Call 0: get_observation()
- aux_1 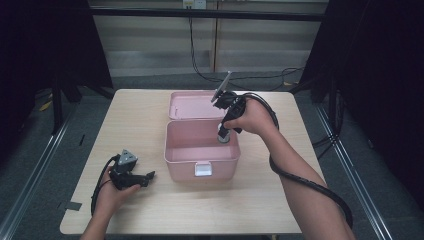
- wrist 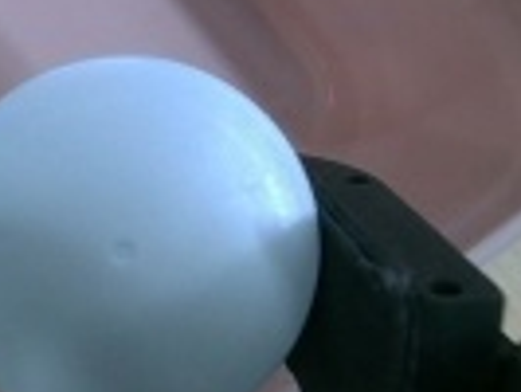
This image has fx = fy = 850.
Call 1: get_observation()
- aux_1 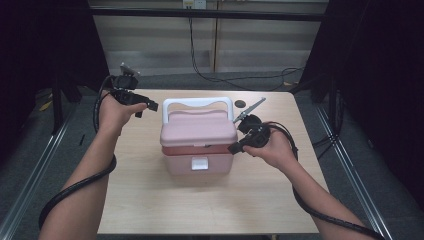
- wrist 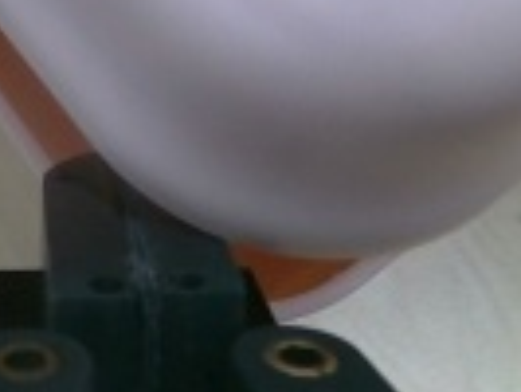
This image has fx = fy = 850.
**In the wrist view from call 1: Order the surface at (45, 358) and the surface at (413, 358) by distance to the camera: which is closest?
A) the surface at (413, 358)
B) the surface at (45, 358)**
B

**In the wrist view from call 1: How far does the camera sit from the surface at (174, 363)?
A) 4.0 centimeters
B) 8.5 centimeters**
B

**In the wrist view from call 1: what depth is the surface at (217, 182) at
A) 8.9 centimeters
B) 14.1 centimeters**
A

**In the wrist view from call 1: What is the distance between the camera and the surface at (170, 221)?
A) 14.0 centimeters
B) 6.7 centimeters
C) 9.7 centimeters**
C

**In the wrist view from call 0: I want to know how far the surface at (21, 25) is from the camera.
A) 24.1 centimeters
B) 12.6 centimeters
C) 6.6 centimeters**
A

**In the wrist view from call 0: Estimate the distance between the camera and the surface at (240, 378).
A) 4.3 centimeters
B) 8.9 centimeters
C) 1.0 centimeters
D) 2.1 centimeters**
B

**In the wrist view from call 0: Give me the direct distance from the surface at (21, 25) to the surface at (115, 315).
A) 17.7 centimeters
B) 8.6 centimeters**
A

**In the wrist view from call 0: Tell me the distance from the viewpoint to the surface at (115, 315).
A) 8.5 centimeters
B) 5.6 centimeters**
A

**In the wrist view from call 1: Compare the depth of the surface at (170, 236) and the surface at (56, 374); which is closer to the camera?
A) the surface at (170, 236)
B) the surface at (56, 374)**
B

